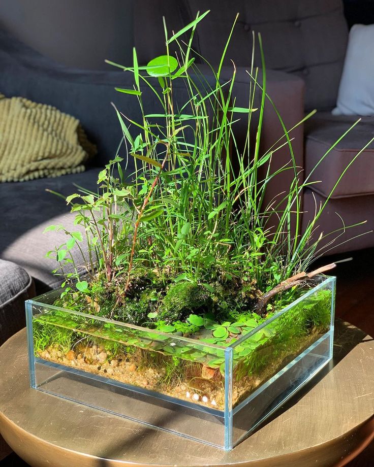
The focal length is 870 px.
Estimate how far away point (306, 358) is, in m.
1.052
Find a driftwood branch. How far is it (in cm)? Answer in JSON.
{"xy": [290, 284], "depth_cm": 105.0}
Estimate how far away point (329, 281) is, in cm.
107.3
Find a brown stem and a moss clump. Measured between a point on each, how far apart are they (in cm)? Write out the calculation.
Brown stem: at (141, 214), depth ≈ 99.0 cm
Moss clump: at (184, 302), depth ≈ 101.6 cm
Offset across the image ≈ 11.3 cm
Depth offset = 101.6 − 99.0 = 2.6 cm
Distance = √(offset across the image² + depth offset²) = √(11.3² + 2.6²) = 11.6 cm
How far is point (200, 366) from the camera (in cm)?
92.5
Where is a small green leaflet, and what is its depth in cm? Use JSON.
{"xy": [161, 66], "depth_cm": 96.5}
